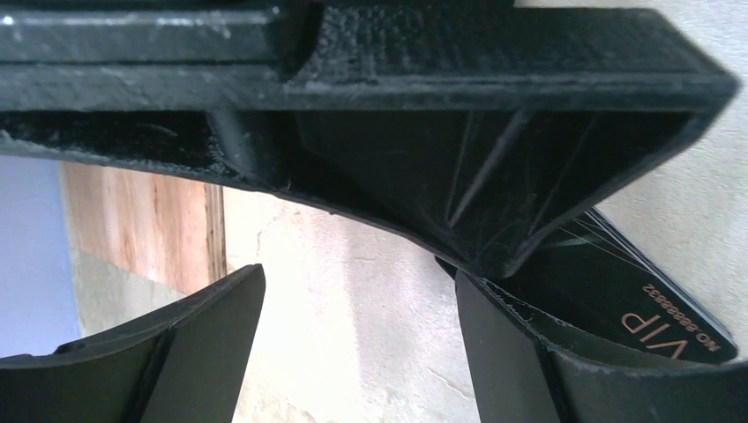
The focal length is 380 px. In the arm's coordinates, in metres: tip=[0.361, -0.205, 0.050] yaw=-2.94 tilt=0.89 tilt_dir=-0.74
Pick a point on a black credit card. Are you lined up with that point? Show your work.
Black credit card: at (587, 278)
Going straight down, the gripper lands at: (408, 256)
Gap right in the picture ≈ 0.075 m
Gap up in the picture ≈ 0.006 m (measured in the arm's xy plane; from this camera angle, the point appears below the landing spot)
Picture right, in the arm's axes = (cos(yaw), sin(yaw)) = (cos(-2.94), sin(-2.94)) = (-0.980, -0.200)
Picture up, in the arm's axes = (-sin(yaw), cos(yaw)) = (0.200, -0.980)
Move = gap right · picture right + gap up · picture up = 0.075 · (-0.980, -0.200) + 0.006 · (0.200, -0.980) = (-0.072, -0.021) m
Target = tip + move = (0.361, -0.205) + (-0.072, -0.021) = (0.289, -0.226) m
Distance to move = √((-0.072)² + (-0.021)²) = 0.075 m
Lined up (within 0.02 m)? 0.075 ≥ 0.02, so no
